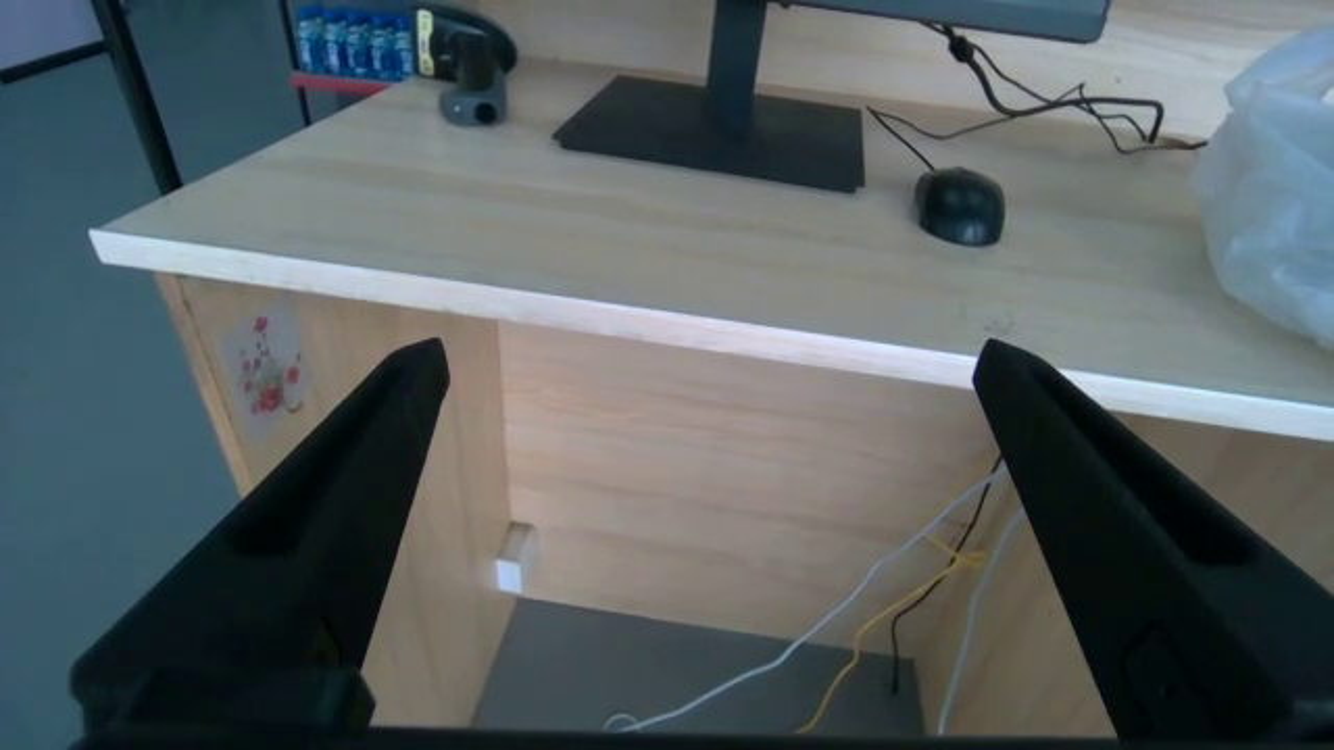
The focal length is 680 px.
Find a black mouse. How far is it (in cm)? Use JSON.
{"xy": [961, 205], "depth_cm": 42.1}
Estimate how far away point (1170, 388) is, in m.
0.31
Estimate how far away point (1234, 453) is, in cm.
57.4
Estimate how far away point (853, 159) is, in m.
0.51
